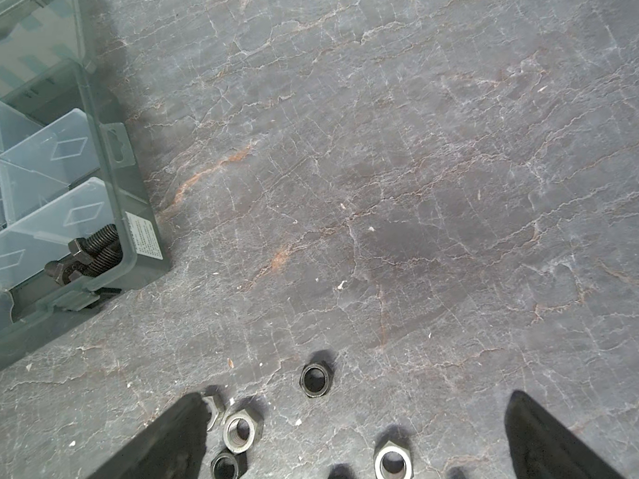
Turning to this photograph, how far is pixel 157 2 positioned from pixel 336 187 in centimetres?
29.8

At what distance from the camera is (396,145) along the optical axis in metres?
0.253

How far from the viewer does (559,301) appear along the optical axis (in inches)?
7.70

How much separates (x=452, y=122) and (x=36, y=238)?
1.118 feet

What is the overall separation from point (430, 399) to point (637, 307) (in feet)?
0.489

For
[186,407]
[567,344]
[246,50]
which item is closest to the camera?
[186,407]

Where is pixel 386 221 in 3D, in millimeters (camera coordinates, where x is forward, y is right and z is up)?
(241, 54, 13)

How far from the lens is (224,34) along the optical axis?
329 mm

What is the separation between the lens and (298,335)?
0.238 metres

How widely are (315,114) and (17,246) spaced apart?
0.834 ft

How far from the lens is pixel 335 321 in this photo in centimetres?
23.3

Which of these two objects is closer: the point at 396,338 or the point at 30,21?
the point at 396,338

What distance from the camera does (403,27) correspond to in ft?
0.912

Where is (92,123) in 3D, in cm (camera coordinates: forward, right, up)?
(27.1, -17.8, 8.6)

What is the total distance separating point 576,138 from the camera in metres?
0.217

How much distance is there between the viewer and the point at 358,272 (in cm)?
23.7

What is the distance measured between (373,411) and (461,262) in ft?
0.382

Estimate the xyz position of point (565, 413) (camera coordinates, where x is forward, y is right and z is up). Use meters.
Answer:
(0.181, 0.157, -0.104)

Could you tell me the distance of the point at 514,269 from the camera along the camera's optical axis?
20.8 cm

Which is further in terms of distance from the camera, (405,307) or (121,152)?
(121,152)

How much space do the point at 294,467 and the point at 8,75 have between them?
0.488 meters

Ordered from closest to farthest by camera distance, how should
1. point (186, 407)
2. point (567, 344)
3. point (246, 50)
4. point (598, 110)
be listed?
point (186, 407), point (567, 344), point (598, 110), point (246, 50)

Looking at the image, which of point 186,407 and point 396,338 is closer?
point 186,407
